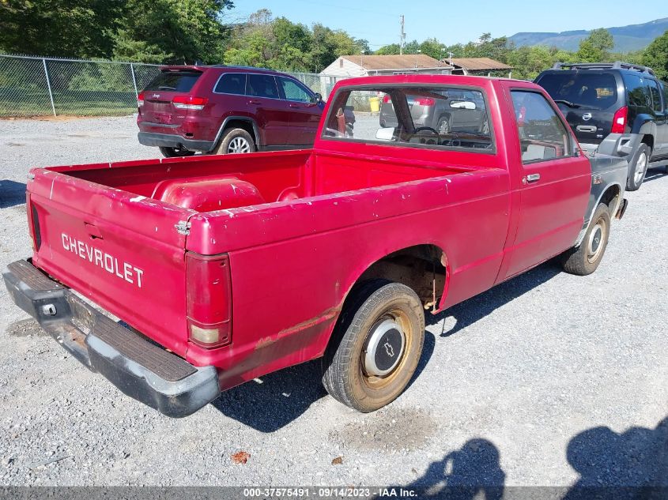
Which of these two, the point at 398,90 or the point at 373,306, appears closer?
the point at 373,306

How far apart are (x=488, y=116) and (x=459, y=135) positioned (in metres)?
0.30

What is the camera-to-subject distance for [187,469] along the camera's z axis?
2.56 metres

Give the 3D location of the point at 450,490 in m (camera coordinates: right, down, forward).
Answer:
(0.57, 1.18, 2.51)

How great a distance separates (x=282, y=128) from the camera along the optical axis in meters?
10.3

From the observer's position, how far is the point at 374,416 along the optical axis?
9.95 ft

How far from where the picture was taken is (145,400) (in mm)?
2152

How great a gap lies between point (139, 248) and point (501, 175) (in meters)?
2.32

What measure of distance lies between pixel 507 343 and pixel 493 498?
1.64m

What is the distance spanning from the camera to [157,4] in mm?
29938

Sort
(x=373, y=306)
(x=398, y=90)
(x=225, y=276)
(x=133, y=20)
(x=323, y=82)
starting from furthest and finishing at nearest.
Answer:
(x=133, y=20) > (x=323, y=82) > (x=398, y=90) > (x=373, y=306) > (x=225, y=276)

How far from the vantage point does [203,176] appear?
12.7ft

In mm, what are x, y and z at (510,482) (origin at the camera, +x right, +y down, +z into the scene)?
(881, 1161, 2562)

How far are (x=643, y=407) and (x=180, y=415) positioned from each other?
9.12 ft

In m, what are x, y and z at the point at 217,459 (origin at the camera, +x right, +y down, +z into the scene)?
(-0.60, 1.08, 2.64)

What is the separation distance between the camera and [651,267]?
5652mm

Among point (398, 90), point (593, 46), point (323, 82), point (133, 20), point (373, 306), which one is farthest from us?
point (593, 46)

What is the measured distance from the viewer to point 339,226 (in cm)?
241

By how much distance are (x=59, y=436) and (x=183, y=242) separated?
1.50m

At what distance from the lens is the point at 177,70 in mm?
9211

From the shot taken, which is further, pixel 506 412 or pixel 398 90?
pixel 398 90

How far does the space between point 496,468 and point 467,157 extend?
209 centimetres

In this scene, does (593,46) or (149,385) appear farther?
(593,46)
